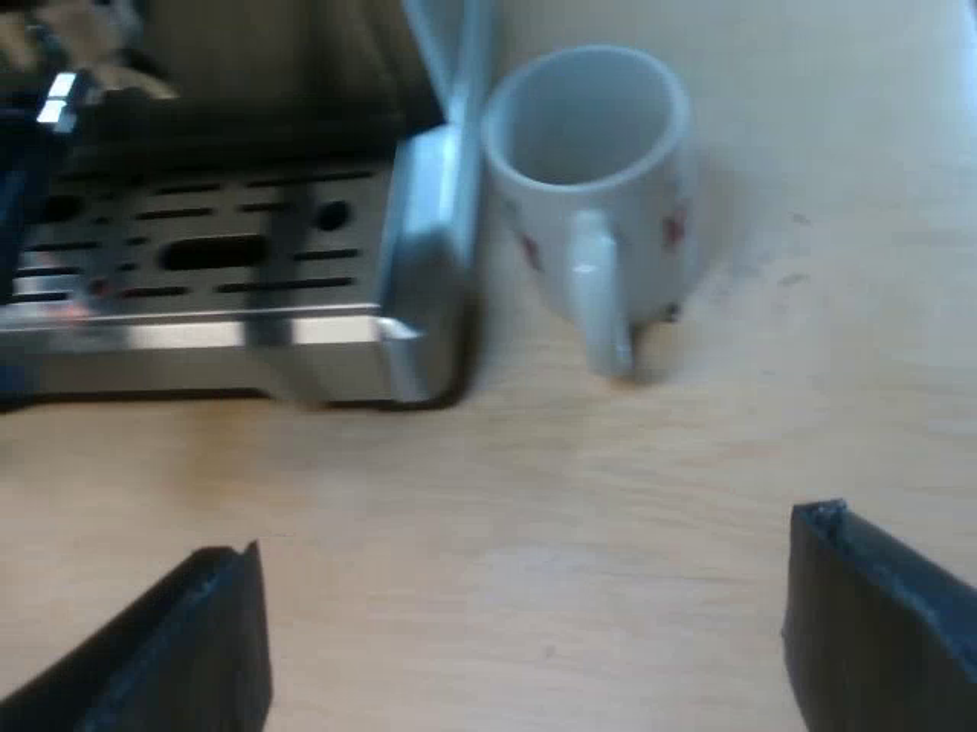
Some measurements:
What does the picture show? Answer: A blurry close view of a white mug on a light wooden surface beside a slotted metal tray, with two dark gripper fingers at the bottom.
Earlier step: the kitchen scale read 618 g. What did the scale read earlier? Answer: 618 g
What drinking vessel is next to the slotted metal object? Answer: Mug
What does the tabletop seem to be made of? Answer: Light-coloured wood
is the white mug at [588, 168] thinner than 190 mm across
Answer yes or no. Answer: yes
